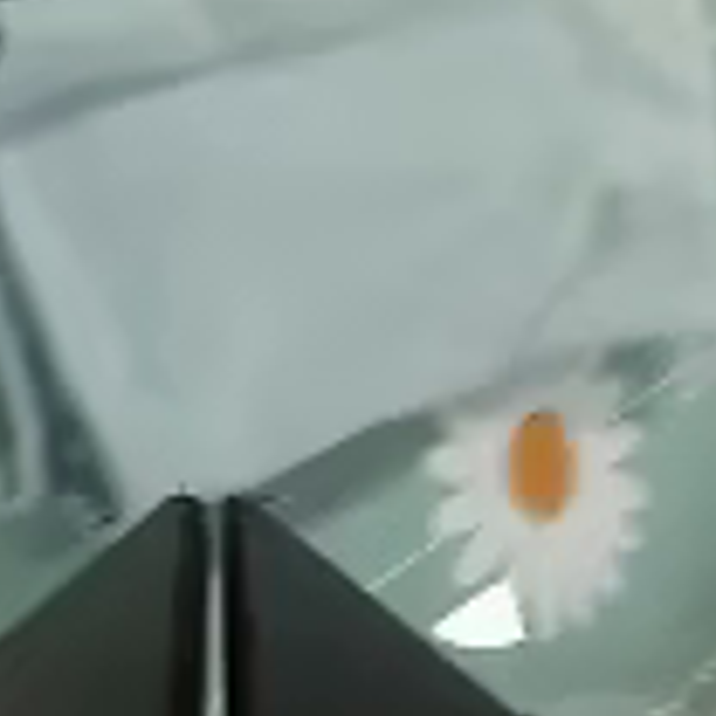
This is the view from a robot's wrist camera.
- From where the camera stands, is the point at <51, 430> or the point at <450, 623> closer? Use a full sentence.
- Between the point at <51, 430> and the point at <450, 623>, the one that comes first in depth is the point at <51, 430>.
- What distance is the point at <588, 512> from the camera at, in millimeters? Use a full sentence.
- The point at <588, 512> sits 600mm from the camera.
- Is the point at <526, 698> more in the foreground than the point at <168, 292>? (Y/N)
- N.
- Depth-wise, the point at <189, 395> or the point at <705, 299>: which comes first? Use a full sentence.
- Weighing the point at <189, 395> against the point at <705, 299> for camera distance, the nearer is the point at <189, 395>.
